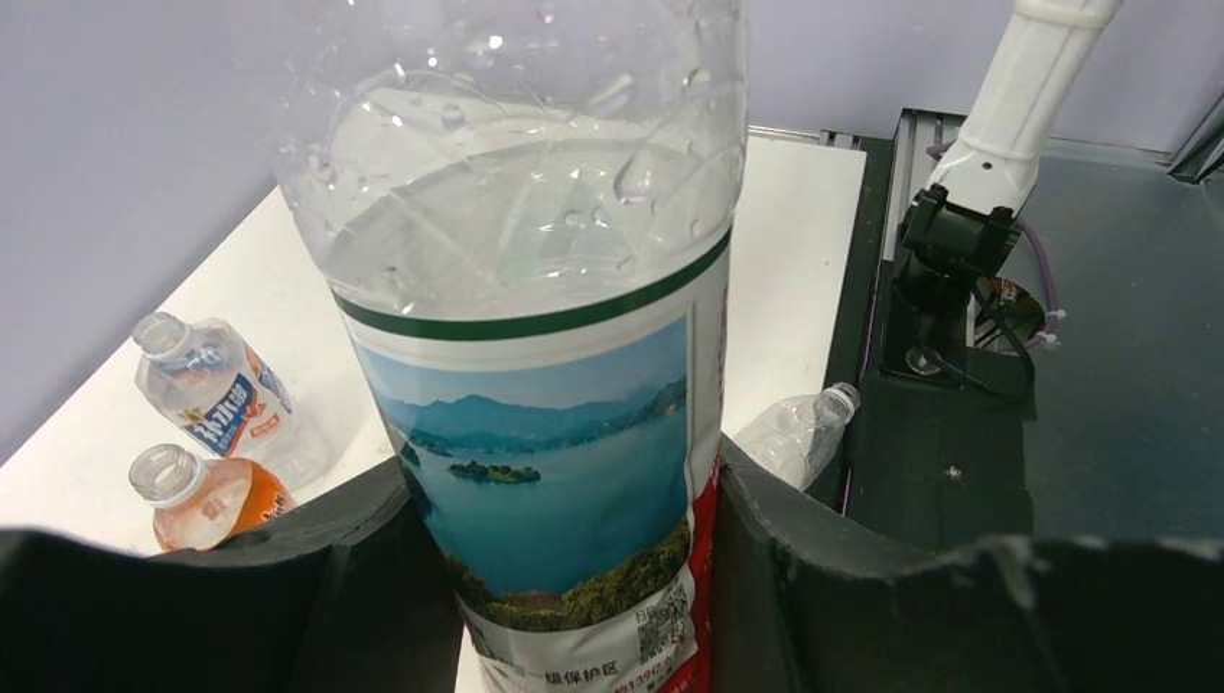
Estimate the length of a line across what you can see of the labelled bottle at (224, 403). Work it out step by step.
True size ≈ 6.9 cm
Opposite edges: (192, 436), (265, 363)
Size in the image = √((265 - 192)² + (436 - 363)²) = 103 px
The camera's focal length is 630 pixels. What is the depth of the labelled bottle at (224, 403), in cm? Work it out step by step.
Distance from the camera = focal length · true size / size in the image = 630 · 6.9 / 103 = 42.2 cm
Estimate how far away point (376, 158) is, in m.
0.07
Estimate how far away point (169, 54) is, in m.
0.64
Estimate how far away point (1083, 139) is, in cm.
70.7
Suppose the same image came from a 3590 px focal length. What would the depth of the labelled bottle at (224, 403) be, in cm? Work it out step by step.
Distance from the camera = focal length · true size / size in the image = 3590 · 6.9 / 103 = 240.5 cm
